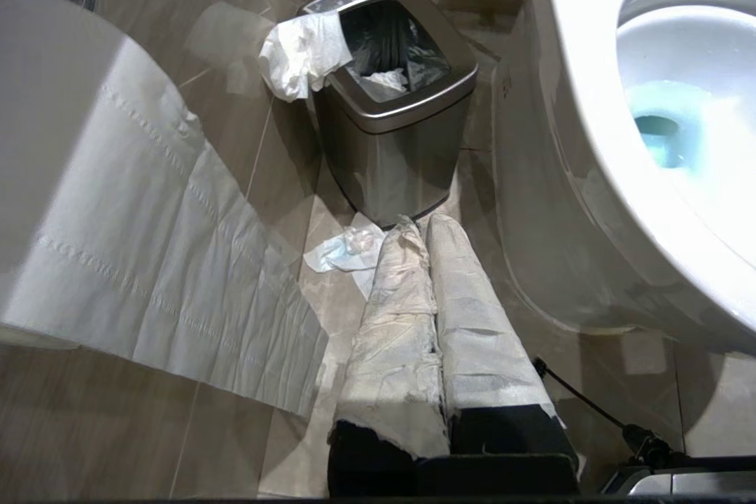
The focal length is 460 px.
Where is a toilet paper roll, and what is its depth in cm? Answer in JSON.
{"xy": [104, 253], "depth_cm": 14.8}
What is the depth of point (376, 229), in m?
0.79
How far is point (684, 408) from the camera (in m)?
0.68
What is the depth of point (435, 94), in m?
0.54
